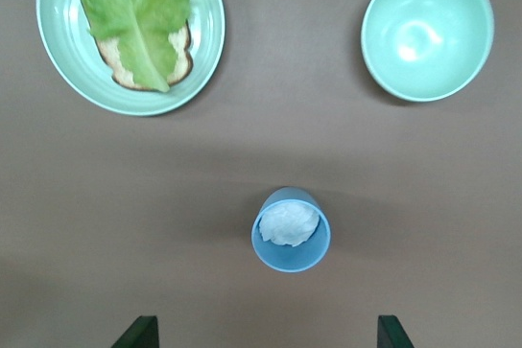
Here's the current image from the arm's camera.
Q: What's the distance from my viewpoint to the bright cup at x=284, y=258? (in cm) Round it.
A: 41
Q: fingers to the pale green bowl at x=427, y=34 how far
(in cm) Round it.
A: 38
Q: how much the gripper must go left-right, up-down and front-back for touching the green plate at x=69, y=42? (in cm) Round it.
A: left 24 / up 20 / forward 26
